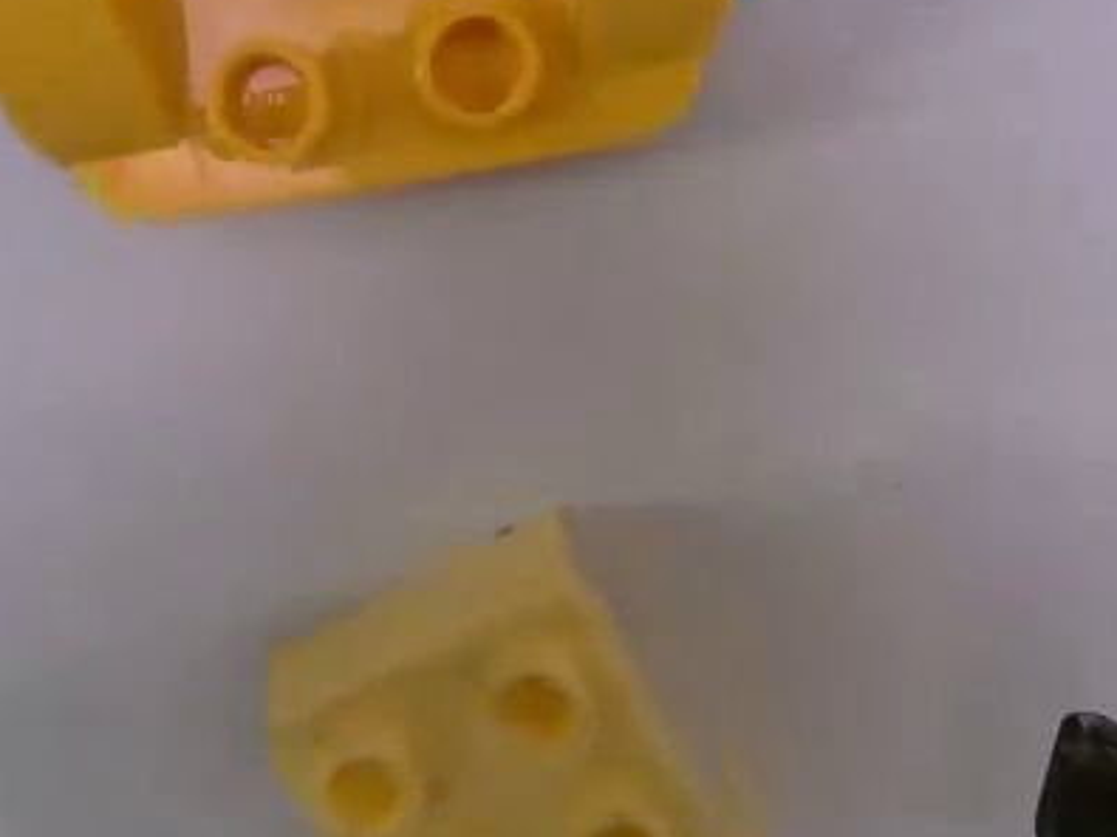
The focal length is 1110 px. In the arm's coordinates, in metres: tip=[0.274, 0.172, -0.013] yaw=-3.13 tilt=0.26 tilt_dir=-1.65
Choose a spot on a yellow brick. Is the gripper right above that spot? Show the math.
Yellow brick: pixel (479, 759)
Where the gripper would land: (505, 755)
Offset right in the picture ≈ -0.002 m
Offset up in the picture ≈ -0.001 m
Picture right, in the arm's axes = (cos(yaw), sin(yaw)) = (cos(-3.13), sin(-3.13)) = (-1.000, -0.012)
Picture up, in the arm's axes = (-sin(yaw), cos(yaw)) = (0.012, -1.000)
Move = offset right * picture right + offset up * picture up = -0.002 * (-1.000, -0.012) + (-0.001) * (0.012, -1.000) = (0.002, 0.001) m
Goal = tip + move = (0.274, 0.172) + (0.002, 0.001) = (0.276, 0.173) m
Distance to move = sqrt(0.002^2 + 0.001^2) = 0.002 m
Lined up (within 0.02 m)? 0.002 < 0.02, so yes
